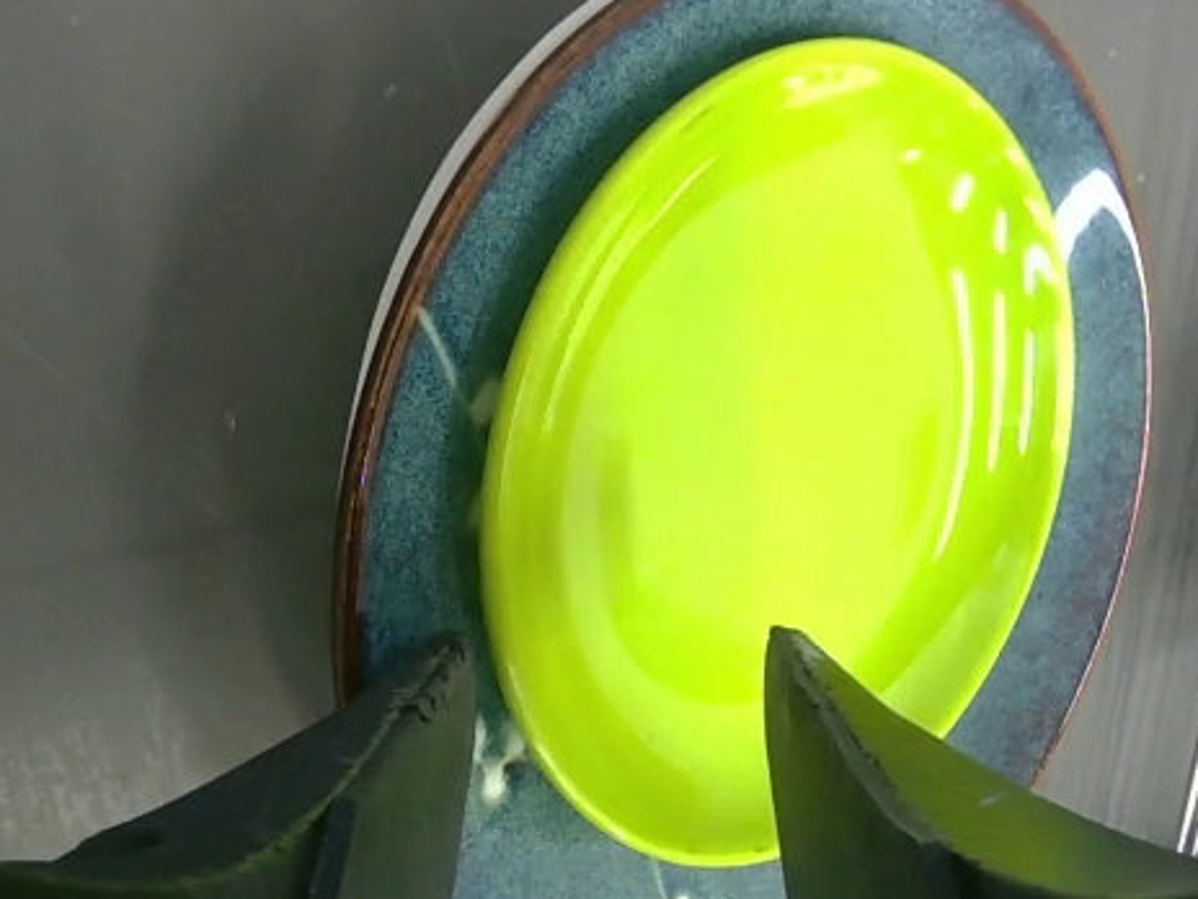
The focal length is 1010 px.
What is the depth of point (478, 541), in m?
0.144
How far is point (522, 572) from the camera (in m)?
0.150
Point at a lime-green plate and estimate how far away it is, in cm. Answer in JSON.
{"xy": [788, 399], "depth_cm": 18.9}
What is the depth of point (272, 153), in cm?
15.1
